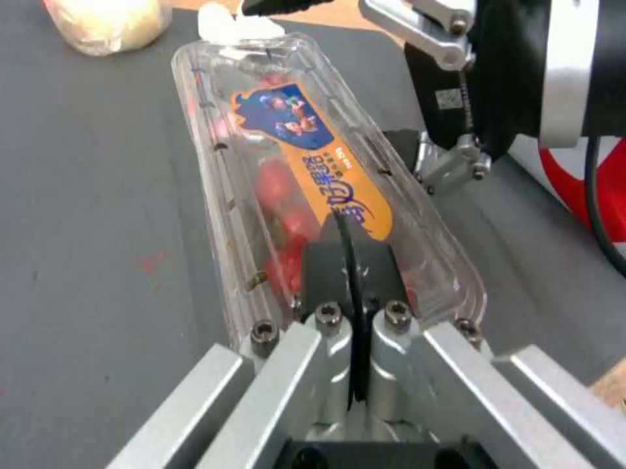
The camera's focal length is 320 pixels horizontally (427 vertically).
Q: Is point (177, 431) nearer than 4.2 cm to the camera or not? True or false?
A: False
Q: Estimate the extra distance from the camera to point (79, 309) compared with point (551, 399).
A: Roughly 6.1 cm
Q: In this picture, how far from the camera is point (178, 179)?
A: Roughly 18.9 cm
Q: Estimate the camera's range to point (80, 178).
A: Roughly 17.3 cm
